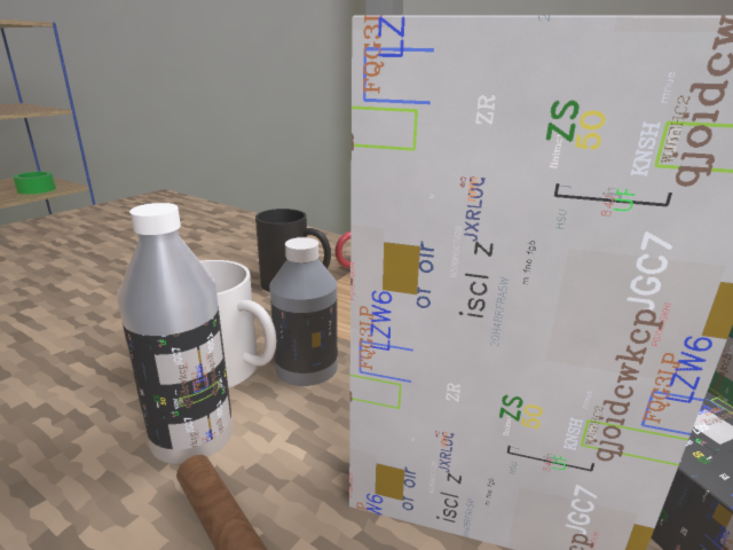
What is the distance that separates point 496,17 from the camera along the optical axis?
0.658 feet

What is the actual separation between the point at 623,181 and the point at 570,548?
0.757 feet

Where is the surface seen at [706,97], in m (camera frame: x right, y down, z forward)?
(0.135, -0.070, 0.192)

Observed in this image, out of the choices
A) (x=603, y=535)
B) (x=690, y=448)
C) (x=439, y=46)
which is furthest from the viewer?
(x=690, y=448)

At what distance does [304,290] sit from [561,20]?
296mm

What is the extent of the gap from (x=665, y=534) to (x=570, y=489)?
90mm

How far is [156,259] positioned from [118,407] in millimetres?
191

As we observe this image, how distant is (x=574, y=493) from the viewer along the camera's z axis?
28.5 centimetres

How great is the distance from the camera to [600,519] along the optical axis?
0.941 feet

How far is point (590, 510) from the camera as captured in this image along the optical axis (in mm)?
286

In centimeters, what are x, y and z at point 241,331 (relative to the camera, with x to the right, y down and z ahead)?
(-11.8, 5.3, 45.4)

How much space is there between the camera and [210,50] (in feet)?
8.53

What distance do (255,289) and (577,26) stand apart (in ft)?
1.75

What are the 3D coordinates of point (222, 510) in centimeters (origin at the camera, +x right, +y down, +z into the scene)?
(-9.2, 15.1, 31.0)

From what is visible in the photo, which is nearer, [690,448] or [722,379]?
[690,448]

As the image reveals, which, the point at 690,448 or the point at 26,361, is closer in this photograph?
the point at 690,448

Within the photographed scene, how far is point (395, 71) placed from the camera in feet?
0.72

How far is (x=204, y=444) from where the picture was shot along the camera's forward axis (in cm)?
37.7

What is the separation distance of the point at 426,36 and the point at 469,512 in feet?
0.92

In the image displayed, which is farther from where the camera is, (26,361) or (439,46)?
(26,361)

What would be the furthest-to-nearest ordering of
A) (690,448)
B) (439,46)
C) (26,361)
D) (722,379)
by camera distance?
(26,361) → (722,379) → (690,448) → (439,46)

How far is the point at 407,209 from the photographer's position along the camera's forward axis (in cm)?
24.4

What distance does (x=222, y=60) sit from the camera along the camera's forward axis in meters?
2.63
